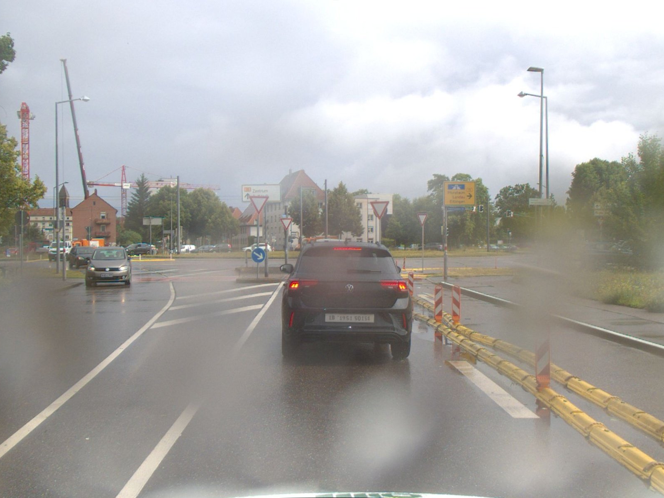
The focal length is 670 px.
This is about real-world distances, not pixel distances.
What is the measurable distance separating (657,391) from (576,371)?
0.83 meters

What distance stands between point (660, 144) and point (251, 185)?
61.6 feet

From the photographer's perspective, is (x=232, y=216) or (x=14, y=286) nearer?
(x=14, y=286)

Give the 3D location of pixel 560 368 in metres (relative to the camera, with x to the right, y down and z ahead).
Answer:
(2.68, 1.34, 7.89)

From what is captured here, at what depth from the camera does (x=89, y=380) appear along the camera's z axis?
7.85m

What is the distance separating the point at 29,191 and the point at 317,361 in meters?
38.4

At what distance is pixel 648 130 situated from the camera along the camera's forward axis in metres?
31.1

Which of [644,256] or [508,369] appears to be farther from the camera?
[644,256]

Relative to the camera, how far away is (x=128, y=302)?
28325 millimetres

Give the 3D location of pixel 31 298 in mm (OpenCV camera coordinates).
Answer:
(-9842, 1545, 21944)

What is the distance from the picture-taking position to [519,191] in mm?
30949

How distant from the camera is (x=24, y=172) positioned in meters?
42.7

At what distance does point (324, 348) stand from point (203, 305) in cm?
951

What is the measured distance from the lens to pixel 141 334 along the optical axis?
11850 mm

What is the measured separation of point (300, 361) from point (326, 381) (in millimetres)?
440

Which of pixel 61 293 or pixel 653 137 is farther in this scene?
pixel 653 137

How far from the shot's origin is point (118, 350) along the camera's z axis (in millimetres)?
10032

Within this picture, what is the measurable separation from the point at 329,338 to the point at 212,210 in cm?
1923

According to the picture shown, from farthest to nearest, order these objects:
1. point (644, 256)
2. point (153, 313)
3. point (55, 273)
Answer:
point (55, 273) → point (644, 256) → point (153, 313)

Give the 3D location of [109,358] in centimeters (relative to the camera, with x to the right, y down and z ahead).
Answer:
(-305, 143, 920)

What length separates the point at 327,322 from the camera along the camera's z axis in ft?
28.0

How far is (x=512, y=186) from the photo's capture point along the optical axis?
3119 cm

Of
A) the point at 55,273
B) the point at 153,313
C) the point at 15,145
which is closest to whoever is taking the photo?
the point at 153,313
